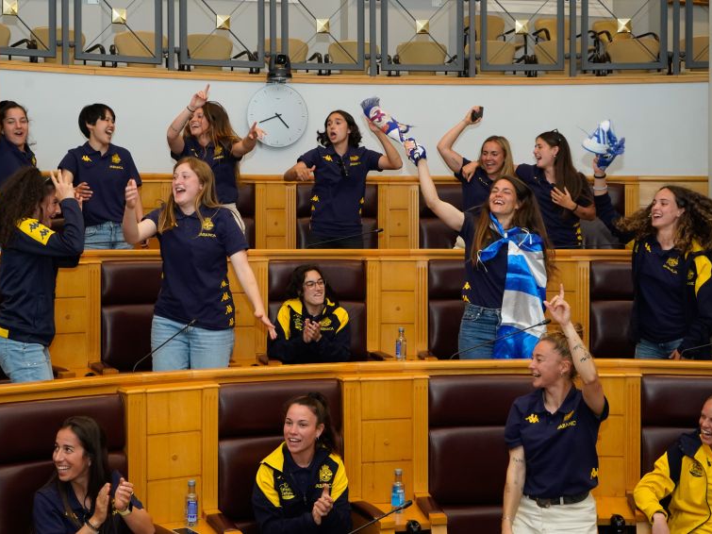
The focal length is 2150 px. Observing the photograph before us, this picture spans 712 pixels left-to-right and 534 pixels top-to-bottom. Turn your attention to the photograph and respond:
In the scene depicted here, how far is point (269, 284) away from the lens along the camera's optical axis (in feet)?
34.3

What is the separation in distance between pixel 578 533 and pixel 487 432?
1.01 metres

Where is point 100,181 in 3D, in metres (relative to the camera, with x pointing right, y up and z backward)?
(-1.34, 0.45, -11.21)

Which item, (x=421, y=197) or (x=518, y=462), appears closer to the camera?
(x=518, y=462)

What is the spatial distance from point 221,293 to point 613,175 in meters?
7.08

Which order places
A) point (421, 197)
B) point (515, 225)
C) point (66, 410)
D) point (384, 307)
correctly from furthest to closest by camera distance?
point (421, 197), point (384, 307), point (515, 225), point (66, 410)

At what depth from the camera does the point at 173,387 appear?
24.3 feet

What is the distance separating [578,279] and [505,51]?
18.2 ft

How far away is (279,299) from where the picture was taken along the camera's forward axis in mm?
10431

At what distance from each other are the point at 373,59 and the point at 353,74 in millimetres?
482

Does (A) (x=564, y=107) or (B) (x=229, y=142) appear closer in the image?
(B) (x=229, y=142)

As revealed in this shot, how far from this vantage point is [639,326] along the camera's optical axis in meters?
9.22

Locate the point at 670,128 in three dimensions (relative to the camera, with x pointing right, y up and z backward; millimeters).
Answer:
(2216, 975, -15134)

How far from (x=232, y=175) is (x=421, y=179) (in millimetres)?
3188

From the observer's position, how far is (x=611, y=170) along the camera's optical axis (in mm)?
15096

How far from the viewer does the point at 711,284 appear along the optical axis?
29.4 feet

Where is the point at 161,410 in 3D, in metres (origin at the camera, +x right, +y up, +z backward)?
(-0.66, -0.49, -7.34)

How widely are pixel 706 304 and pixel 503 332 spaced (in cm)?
99

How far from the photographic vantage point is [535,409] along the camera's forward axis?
23.1ft

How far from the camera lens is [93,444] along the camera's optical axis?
6.49 meters

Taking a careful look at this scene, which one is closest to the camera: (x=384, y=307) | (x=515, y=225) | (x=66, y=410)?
(x=66, y=410)

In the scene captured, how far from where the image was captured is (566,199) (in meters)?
11.0

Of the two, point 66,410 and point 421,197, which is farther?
point 421,197
